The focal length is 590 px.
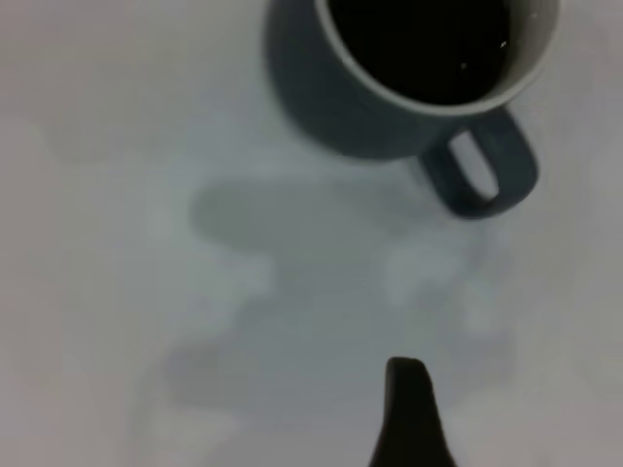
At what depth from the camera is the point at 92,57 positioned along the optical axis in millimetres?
253

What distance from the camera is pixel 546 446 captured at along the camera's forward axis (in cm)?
29.8

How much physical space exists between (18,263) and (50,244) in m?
0.015

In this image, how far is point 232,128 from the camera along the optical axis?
10.41 inches

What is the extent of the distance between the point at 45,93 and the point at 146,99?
41mm

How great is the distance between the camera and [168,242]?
260 mm

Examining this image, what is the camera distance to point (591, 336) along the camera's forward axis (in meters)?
0.301

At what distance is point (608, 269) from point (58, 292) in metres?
0.262

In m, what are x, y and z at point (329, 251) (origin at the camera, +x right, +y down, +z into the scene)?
(0.011, 0.006, 0.274)

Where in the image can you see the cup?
[331, 97]

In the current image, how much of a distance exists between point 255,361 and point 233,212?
2.68 inches

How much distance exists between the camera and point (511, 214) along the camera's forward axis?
0.291m

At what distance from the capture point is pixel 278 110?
0.268 metres

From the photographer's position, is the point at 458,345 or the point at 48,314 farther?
the point at 458,345

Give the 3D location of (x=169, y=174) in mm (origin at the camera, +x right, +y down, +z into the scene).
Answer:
(-60, -28, 260)

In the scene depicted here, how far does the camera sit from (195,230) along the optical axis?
0.859ft

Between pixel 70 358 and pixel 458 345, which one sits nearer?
pixel 70 358
